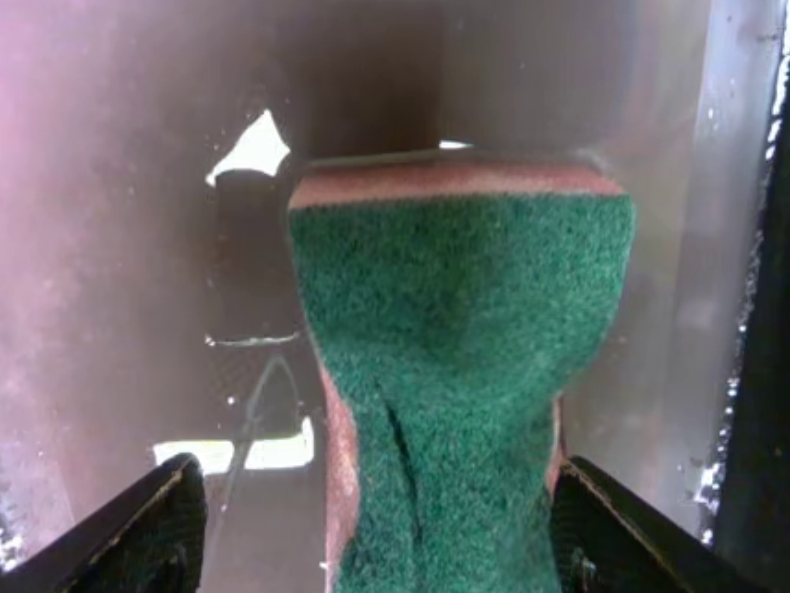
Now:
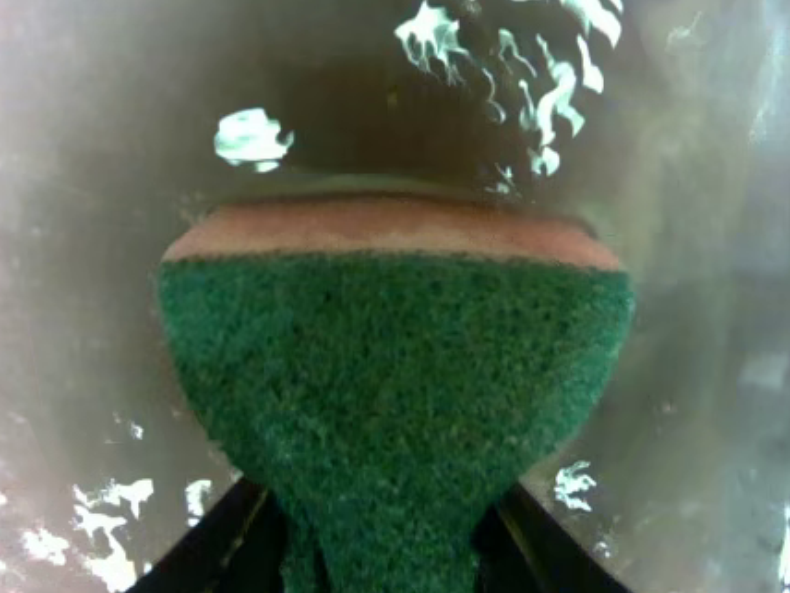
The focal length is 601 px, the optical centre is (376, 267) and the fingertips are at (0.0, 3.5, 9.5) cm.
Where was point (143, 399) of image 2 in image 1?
[203, 312]
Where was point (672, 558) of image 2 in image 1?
[618, 463]
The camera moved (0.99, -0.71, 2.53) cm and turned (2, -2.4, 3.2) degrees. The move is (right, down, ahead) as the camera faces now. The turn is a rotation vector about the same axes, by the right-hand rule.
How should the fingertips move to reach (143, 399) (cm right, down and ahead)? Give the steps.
Match in image 1: (203, 312)
Lens distortion: small
Corrected for the turn = (203, 312) rotated by (-2, 2.4, -3.2) degrees = (233, 341)
Parallax in x = 233 - 143 = 90 px
Pixels from centre = 233 - 376 = -143 px
Depth = (focal length · move right - pixels from centre · move ahead) / parallax = (601 · 0.99 - (-143) · 2.53) / 90 = (594.99 - (-361.79)) / 90 = 956.78 / 90 = 10.6 cm
Right of the camera = (x - centre x) · depth / focal length = (143 - 376) · 10.6 / 601 = -4.1 cm
Down from the camera = (y - centre y) · depth / focal length = (399 - 267) · 10.6 / 601 = 2.3 cm
Offset = (right, down, depth) - fingertips = (-4.1, 2.3, 10.6) - (0.0, 3.5, 9.5) = (-4.1, -1.2, 1.1) cm
Between the fingers? maybe
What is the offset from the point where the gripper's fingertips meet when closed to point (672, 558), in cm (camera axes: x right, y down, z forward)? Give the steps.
Match in image 1: (618, 463)
Lens distortion: small
Corrected for the turn = (618, 463) rotated by (-2, 2.4, -3.2) degrees = (662, 475)
Parallax in y = 475 - 558 = -83 px
Pixels from centre = 475 - 267 = 208 px
Depth = (focal length · move down - pixels from centre · move ahead) / parallax = (601 · (-0.71) - 208 · 2.53) / (-83) = (-426.71 - 526.24) / (-83) = -952.95 / (-83) = 11.5 cm
Right of the camera = (x - centre x) · depth / focal length = (672 - 376) · 11.5 / 601 = 5.7 cm
Down from the camera = (y - centre y) · depth / focal length = (558 - 267) · 11.5 / 601 = 5.6 cm
Offset = (right, down, depth) - fingertips = (5.7, 5.6, 11.5) - (0.0, 3.5, 9.5) = (5.7, 2.1, 2.0) cm
Between the fingers? no
